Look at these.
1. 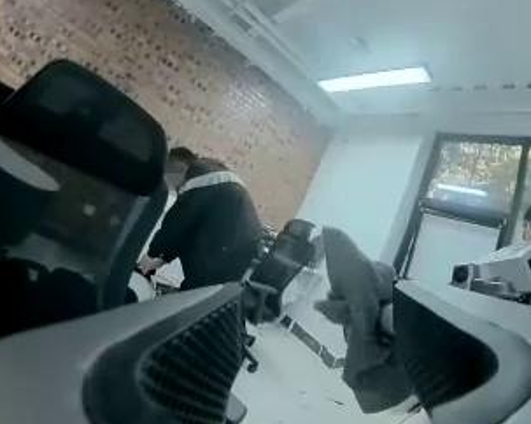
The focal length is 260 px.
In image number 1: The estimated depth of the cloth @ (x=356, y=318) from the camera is 0.2 meters.
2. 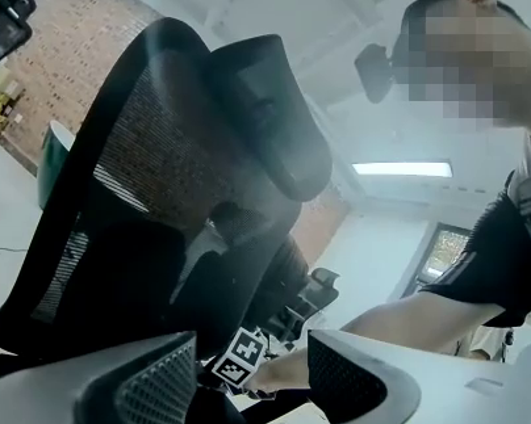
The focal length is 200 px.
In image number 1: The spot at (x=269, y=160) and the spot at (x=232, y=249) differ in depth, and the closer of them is the spot at (x=232, y=249).
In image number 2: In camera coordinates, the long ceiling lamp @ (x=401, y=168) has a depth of 2.0 meters.
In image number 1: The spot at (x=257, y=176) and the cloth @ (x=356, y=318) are 2.9 meters apart.
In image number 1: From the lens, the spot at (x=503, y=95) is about 1.6 meters away.
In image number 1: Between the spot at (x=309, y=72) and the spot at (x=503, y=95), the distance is 2.0 meters.
